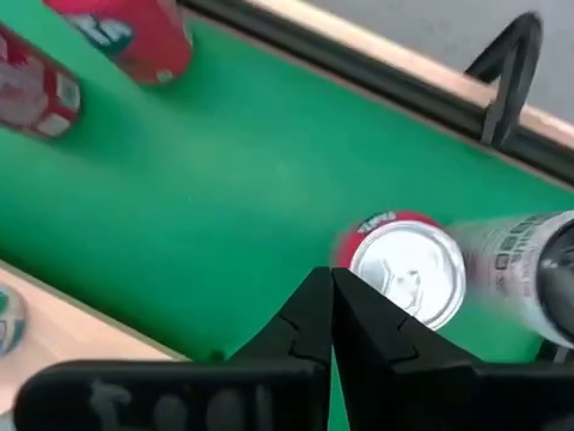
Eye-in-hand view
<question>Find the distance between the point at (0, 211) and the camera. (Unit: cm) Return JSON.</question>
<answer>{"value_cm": 31.9}</answer>
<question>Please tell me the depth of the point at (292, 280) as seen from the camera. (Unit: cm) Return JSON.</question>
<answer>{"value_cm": 30.0}</answer>
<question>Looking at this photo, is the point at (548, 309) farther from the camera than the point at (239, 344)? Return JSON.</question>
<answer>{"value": false}</answer>
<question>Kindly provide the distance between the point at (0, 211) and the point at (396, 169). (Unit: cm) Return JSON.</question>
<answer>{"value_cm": 32.1}</answer>
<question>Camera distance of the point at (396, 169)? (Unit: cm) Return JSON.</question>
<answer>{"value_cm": 29.8}</answer>
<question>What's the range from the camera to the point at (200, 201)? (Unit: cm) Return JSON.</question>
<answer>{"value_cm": 30.9}</answer>
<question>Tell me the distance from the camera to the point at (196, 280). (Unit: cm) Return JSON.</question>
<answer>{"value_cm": 30.5}</answer>
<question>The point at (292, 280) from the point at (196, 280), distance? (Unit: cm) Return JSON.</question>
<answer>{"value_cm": 7.5}</answer>
